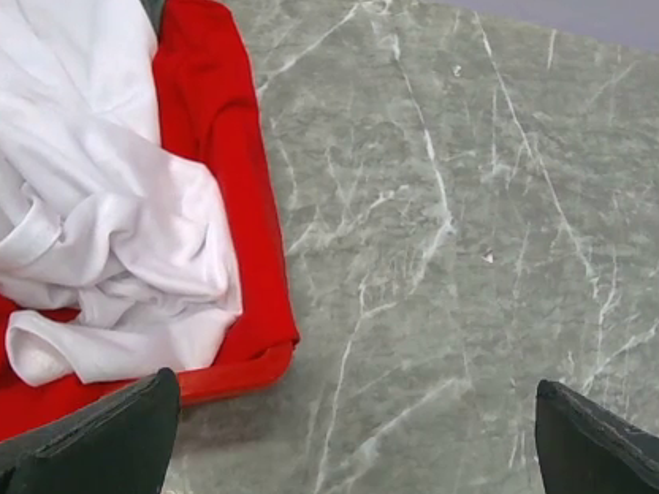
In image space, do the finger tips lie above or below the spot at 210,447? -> The finger tips appear above the spot at 210,447 in the photo.
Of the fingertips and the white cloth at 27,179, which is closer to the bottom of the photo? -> The fingertips are closer to the bottom edge than the white cloth at 27,179.
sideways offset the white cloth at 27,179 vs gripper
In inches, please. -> Best guess: 7 in to the left.
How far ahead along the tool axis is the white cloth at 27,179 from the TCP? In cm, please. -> Something like 16 cm.
